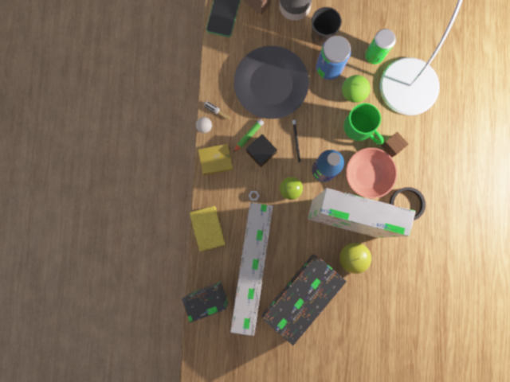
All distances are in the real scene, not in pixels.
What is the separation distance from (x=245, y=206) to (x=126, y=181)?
95.2 cm

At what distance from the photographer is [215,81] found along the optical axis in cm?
153.5

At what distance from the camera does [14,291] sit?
225.9cm

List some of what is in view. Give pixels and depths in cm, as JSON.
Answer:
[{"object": "sponge", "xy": [207, 228], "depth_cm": 146.1}, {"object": "bowl", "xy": [371, 173], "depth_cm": 150.7}]

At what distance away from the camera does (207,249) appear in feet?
4.784

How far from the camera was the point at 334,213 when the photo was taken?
1.202 metres

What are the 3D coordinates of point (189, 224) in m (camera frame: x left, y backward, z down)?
(0.271, -2.286, 0.136)

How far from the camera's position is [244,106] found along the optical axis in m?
1.508

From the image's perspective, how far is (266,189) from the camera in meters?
1.507

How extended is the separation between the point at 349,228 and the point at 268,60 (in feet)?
1.686

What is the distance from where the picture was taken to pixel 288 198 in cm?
146.8

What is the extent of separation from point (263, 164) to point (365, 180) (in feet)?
0.919

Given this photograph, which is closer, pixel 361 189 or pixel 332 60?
pixel 332 60

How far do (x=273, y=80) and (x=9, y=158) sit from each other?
1339mm

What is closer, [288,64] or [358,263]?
[358,263]

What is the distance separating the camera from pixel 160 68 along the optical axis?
92.46 inches

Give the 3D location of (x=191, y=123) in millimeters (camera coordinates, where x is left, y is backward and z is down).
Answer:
(265, -2326, -282)
